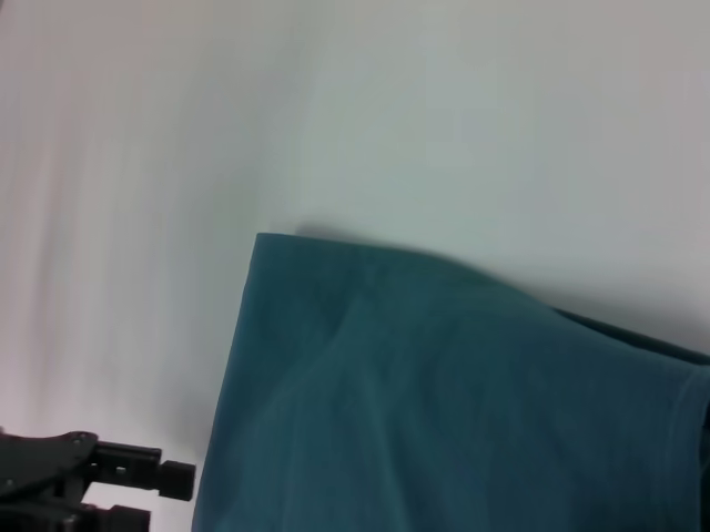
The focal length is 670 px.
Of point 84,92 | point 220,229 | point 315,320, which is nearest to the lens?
point 315,320

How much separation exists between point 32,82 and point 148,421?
0.439 meters

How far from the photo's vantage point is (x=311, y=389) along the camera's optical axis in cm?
32.5

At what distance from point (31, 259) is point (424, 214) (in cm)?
45.7

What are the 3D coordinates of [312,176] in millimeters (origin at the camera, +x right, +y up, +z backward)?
(-27, 52, -375)

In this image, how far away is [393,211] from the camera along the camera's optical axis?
32.9 cm

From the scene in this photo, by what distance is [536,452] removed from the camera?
0.794ft

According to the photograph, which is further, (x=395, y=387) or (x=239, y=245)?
(x=239, y=245)

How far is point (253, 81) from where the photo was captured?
426mm

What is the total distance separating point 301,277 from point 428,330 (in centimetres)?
9.0

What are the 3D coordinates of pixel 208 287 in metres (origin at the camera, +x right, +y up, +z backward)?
(-0.096, -0.011, -0.422)

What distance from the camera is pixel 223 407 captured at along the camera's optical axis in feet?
1.215

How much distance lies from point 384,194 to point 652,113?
131 mm

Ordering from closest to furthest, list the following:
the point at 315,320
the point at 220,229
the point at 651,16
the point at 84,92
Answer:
the point at 651,16 → the point at 315,320 → the point at 220,229 → the point at 84,92

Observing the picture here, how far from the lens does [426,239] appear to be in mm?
310

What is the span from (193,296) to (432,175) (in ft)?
0.631

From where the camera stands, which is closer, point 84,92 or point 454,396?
point 454,396

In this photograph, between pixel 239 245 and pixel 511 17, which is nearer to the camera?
pixel 511 17

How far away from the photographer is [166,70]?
19.85 inches

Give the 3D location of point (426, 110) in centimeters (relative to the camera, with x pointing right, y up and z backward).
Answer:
(3.1, 7.7, -32.3)

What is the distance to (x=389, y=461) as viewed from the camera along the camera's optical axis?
28.1 centimetres

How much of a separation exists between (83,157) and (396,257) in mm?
386

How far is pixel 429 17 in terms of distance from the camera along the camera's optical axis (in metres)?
0.329
